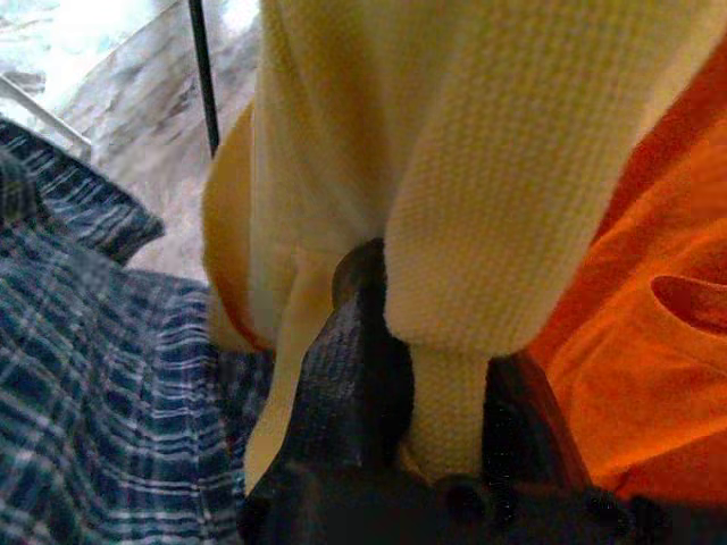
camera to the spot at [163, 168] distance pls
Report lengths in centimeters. About 81.4 cm.
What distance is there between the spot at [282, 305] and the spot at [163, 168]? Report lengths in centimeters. About 78.8 cm.
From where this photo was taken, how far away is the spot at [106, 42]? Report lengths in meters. About 0.928 m.
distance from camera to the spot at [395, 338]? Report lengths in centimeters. About 6.1 cm.
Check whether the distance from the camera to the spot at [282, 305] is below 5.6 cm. Nope.
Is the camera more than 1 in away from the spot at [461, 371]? Yep.
